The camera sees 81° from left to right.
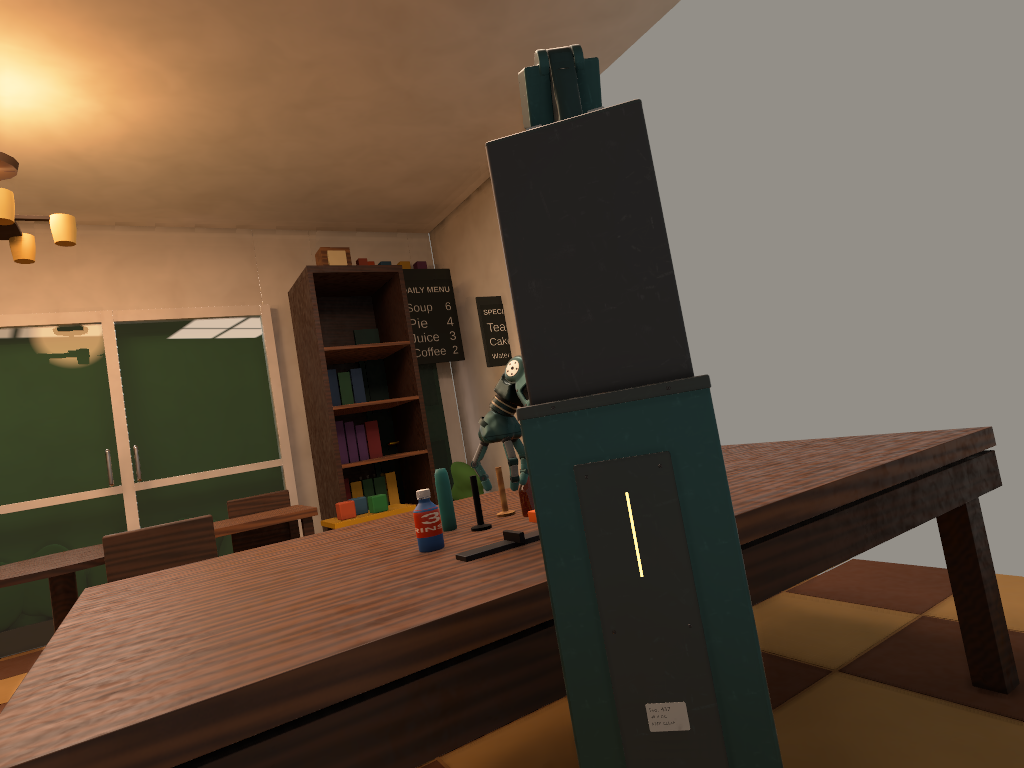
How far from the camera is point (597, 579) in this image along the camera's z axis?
71.6 cm

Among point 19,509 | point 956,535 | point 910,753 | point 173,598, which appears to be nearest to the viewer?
point 173,598

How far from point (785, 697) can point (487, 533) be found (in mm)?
1251

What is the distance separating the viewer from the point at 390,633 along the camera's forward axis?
82.3 cm

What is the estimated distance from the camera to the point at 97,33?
110.85 inches

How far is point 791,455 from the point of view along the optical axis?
6.423 ft

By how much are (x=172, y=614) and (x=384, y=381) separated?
14.778ft

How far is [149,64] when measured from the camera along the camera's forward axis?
308.2cm

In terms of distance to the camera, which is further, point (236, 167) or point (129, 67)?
point (236, 167)

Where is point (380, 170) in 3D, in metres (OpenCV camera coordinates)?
(-1.037, -1.684, 4.706)

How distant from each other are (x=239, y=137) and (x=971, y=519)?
4.303m

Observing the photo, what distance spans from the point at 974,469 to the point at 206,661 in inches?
78.57

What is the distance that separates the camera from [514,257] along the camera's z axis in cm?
76.8

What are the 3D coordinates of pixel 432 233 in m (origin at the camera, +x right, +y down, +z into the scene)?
(-0.840, -1.589, 6.300)

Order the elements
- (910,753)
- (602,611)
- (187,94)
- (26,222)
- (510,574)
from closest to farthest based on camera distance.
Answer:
1. (602,611)
2. (510,574)
3. (910,753)
4. (187,94)
5. (26,222)

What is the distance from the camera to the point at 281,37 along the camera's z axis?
10.009ft

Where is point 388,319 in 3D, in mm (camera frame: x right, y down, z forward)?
(-1122, -586, 5419)

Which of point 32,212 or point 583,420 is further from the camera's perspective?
point 32,212

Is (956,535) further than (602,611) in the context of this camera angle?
Yes

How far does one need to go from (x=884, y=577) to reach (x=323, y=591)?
2.815 meters

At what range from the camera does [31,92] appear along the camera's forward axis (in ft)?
10.300

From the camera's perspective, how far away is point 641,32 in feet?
11.549

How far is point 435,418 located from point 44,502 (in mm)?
3090
